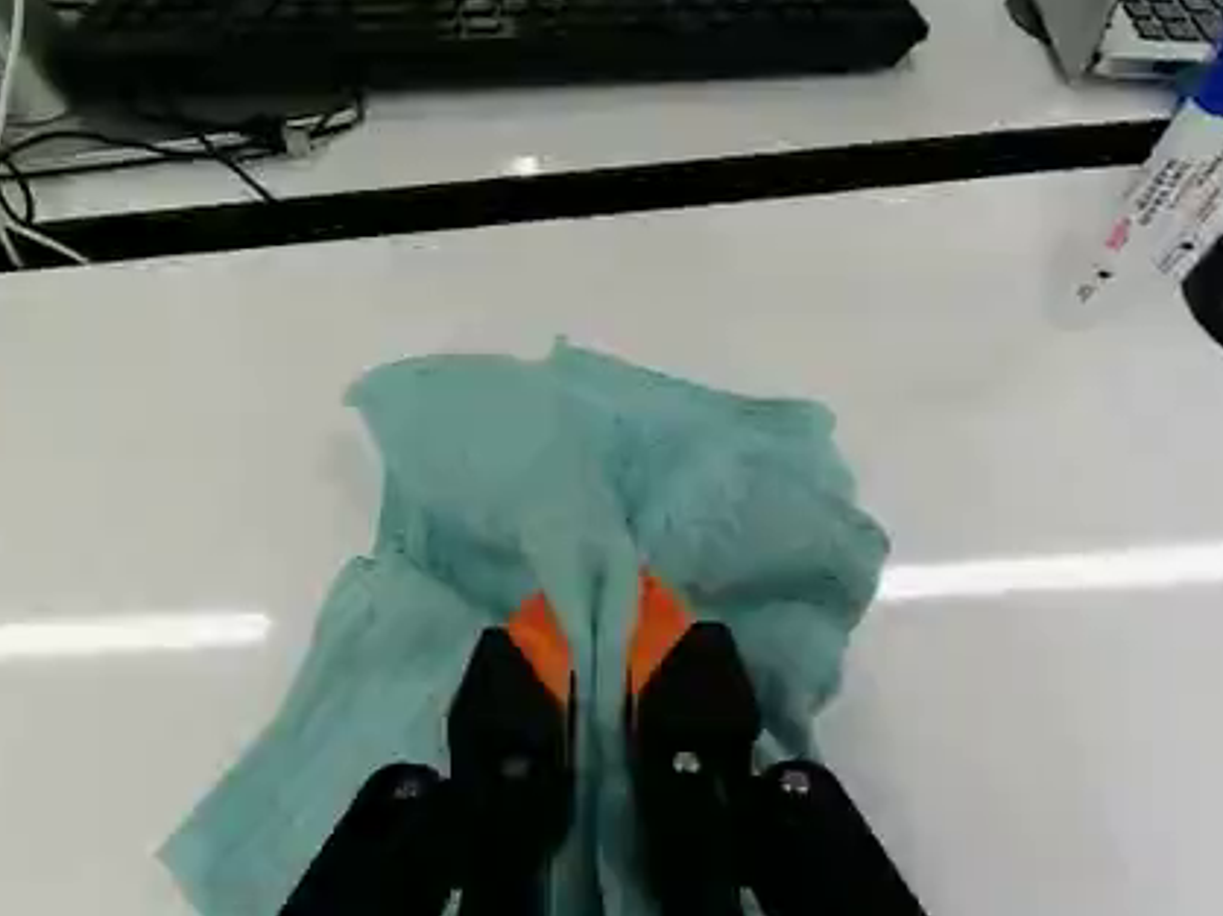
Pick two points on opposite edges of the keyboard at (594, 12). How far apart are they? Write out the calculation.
True size ~ 43.2 cm
Opposite edges: (76, 27), (912, 4)
Size in the image = sqrt((912 - 76)**2 + (27 - 4)**2) = 836 px
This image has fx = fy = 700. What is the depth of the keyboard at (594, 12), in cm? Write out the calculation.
Distance from the camera = focal length * true size / size in the image = 700 * 43.2 / 836 = 36.2 cm
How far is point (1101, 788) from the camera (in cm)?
19.9
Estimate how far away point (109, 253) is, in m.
0.343
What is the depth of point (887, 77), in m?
0.365
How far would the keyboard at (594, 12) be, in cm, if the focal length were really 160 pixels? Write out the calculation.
Distance from the camera = focal length * true size / size in the image = 160 * 43.2 / 836 = 8.3 cm
